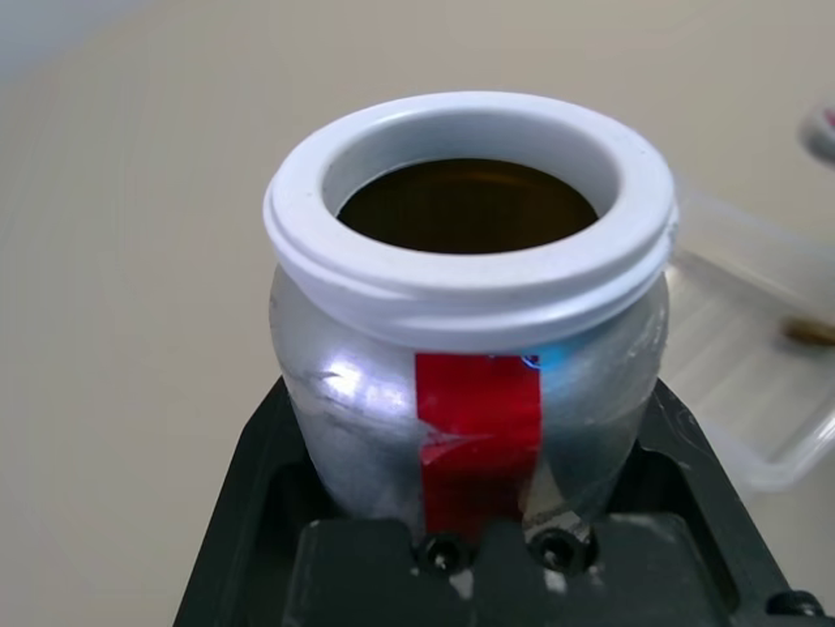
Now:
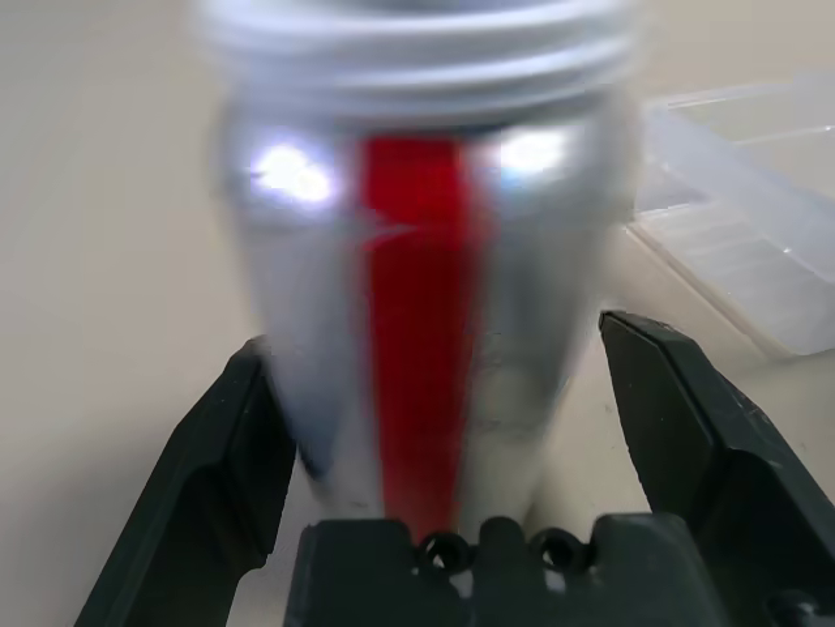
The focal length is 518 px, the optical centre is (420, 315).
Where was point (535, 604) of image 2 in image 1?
on the gripper
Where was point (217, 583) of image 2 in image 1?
on the gripper
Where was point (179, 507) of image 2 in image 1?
on the gripper
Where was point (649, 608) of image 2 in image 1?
on the gripper
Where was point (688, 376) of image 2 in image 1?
on the gripper
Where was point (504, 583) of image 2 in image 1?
on the gripper
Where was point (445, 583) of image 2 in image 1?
on the gripper
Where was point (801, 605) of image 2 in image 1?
on the gripper
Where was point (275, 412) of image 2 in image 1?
on the gripper
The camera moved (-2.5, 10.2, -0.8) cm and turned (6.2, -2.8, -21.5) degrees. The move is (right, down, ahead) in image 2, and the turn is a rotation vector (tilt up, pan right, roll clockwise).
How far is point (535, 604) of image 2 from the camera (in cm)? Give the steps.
Same point in image 1: it moves with the camera, so can't triangulate
Depth ≈ 5.5 cm
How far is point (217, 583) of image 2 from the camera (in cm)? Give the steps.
Same point in image 1: it moves with the camera, so can't triangulate
Depth ≈ 7.8 cm
